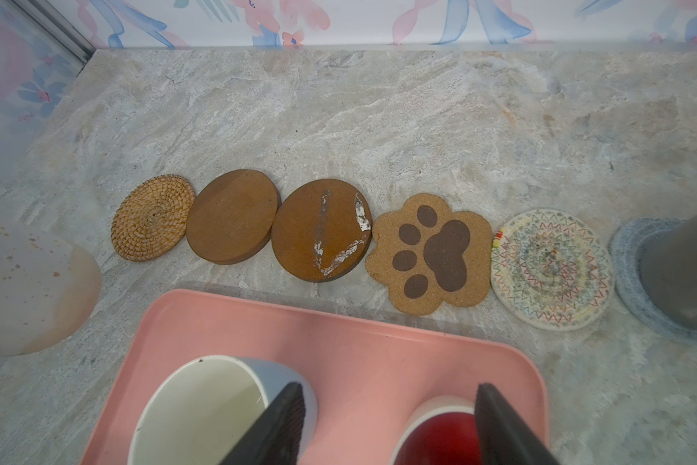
Operator: How far would the fingers have to move in a straight line to touch the tan rattan coaster at (151, 215)?
a) 84.6 cm b) 179.2 cm c) 39.9 cm d) 18.8 cm
Robot: c
Operator: How far is it from the fingertips to the paw-print coaster at (429, 260)?
a) 20.0 cm b) 30.8 cm
Robot: a
